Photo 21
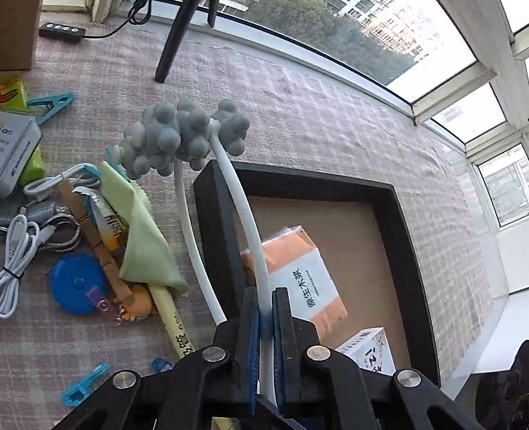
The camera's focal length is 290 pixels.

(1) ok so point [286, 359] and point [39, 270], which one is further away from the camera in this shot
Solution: Depth comparison of point [286, 359] and point [39, 270]: the farther is point [39, 270].
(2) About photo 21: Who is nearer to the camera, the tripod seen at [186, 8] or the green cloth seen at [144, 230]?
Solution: Between the green cloth seen at [144, 230] and the tripod seen at [186, 8], the nearer to the camera turns out to be the green cloth.
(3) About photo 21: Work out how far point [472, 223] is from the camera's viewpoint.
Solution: The distance from the camera to point [472, 223] is 85.5 centimeters.
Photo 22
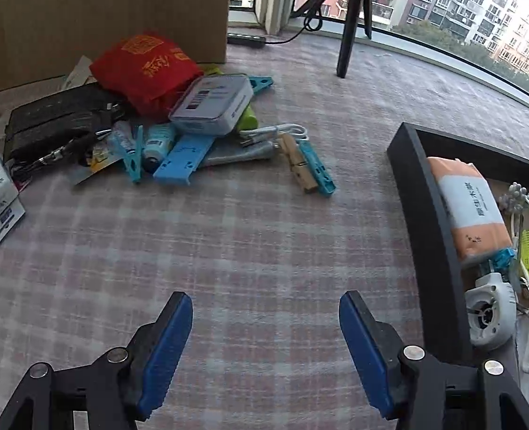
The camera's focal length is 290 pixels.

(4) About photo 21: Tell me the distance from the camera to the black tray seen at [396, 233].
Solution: The black tray seen at [396, 233] sits 42.8 centimeters from the camera.
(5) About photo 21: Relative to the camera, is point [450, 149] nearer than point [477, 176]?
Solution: Yes
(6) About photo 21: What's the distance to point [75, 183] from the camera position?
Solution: The camera is separated from point [75, 183] by 21.1 centimeters.
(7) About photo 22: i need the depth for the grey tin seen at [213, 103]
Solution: The distance between the lens and the grey tin seen at [213, 103] is 25.6 centimeters.
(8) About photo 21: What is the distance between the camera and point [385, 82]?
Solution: From where the picture was taken, point [385, 82] is about 68.7 centimeters away.
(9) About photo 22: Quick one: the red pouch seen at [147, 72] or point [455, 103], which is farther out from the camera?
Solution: Between point [455, 103] and the red pouch seen at [147, 72], the object deeper in the scene is point [455, 103].
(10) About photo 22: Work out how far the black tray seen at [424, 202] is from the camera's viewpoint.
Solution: The z-distance from the camera to the black tray seen at [424, 202] is 23.5 centimeters.
